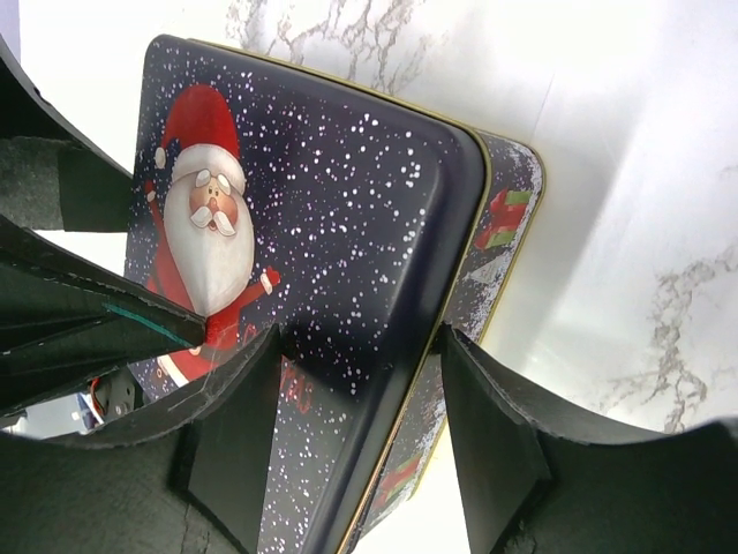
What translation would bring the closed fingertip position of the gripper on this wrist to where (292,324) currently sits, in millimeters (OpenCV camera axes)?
(-23, -5, -1)

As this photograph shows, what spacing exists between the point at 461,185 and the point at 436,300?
0.103 feet

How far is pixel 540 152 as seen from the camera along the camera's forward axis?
15.2 cm

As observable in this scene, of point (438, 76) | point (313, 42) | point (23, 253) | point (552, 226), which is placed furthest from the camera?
point (313, 42)

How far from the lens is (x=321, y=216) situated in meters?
0.136

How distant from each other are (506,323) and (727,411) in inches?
2.68

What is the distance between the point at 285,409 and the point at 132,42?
314mm

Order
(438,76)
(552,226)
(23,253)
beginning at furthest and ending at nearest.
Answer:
1. (438,76)
2. (552,226)
3. (23,253)

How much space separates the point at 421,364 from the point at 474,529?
0.145 ft

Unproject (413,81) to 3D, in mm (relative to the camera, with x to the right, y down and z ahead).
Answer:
(19, -79, 180)

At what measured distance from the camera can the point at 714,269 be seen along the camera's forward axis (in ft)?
0.411

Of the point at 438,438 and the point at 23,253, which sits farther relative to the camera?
the point at 438,438

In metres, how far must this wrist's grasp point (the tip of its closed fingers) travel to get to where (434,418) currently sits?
0.048

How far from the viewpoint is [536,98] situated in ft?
0.494

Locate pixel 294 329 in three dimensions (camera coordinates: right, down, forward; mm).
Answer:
(-24, 17, 148)

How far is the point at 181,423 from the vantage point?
74 millimetres

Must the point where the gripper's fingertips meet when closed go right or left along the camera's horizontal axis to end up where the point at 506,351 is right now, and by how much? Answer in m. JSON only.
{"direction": "right", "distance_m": 0.054}

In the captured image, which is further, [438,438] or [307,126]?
[438,438]

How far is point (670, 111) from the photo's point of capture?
127 mm

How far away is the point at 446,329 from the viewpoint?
0.445ft

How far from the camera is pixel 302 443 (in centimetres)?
14.9

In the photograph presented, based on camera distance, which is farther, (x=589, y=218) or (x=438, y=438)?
(x=438, y=438)

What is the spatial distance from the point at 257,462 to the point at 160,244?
12.4cm

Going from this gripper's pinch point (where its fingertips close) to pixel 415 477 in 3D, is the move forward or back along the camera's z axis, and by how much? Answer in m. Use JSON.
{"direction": "forward", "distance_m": 0.040}

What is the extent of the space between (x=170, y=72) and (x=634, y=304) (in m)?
0.192

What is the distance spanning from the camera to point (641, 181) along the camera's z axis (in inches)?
5.26

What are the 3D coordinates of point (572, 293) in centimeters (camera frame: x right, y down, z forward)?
(6.9, 0.5, 15.1)
